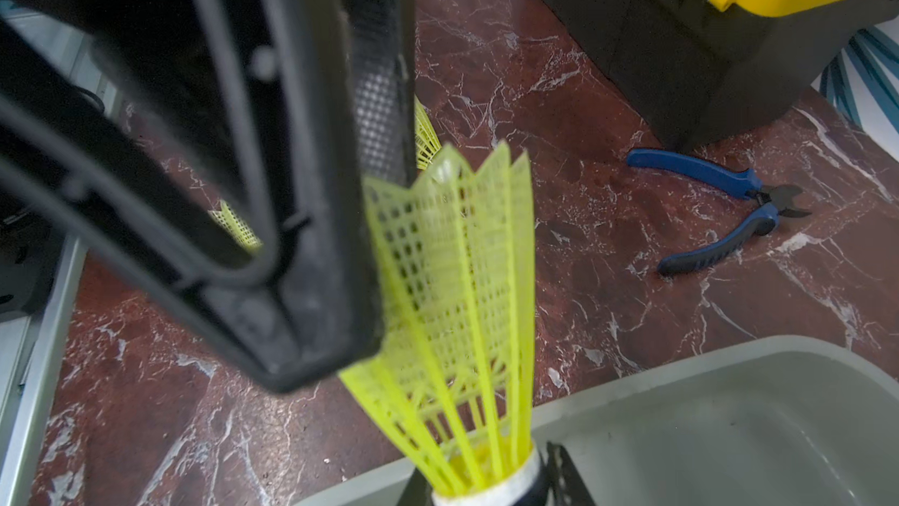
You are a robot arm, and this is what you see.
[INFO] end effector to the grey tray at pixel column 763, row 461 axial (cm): 8.3
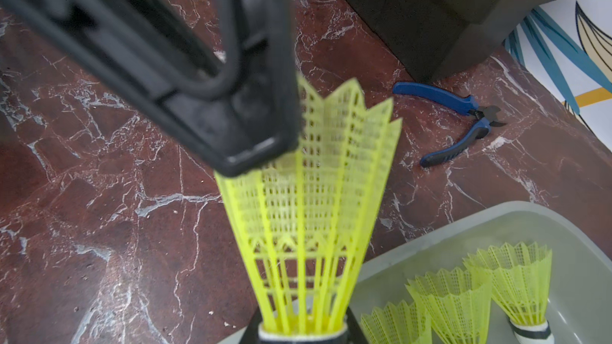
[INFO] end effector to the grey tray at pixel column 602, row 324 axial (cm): 8.0
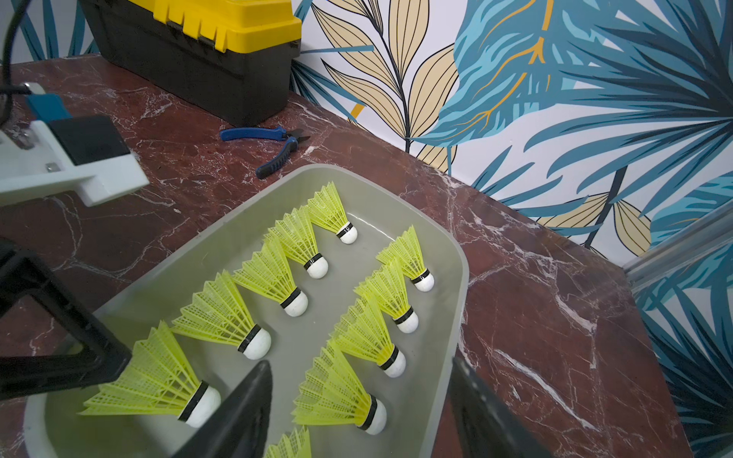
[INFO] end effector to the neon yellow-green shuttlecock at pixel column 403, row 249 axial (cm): 21.7
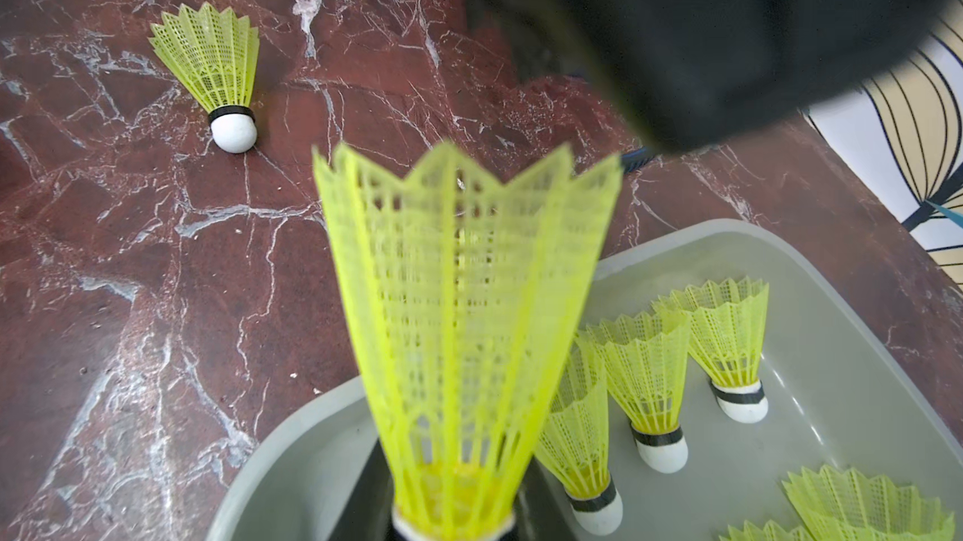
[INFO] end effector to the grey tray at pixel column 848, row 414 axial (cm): 9.8
